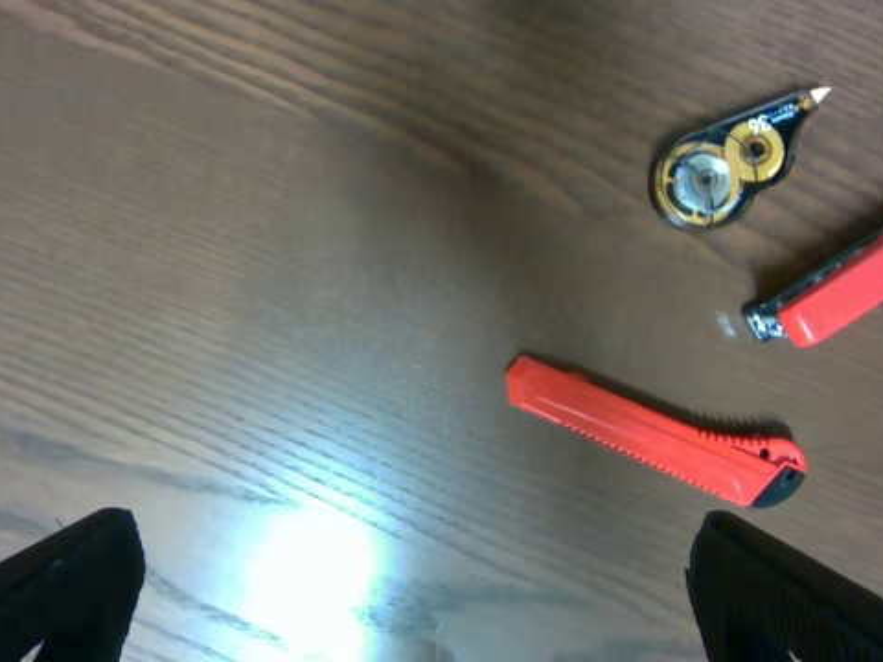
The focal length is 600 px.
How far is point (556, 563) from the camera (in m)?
0.297
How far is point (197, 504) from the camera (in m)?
0.295
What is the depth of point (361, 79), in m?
0.292
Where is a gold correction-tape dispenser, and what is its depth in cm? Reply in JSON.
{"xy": [731, 159], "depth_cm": 28.0}
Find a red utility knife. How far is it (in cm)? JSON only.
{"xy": [747, 467], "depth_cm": 28.1}
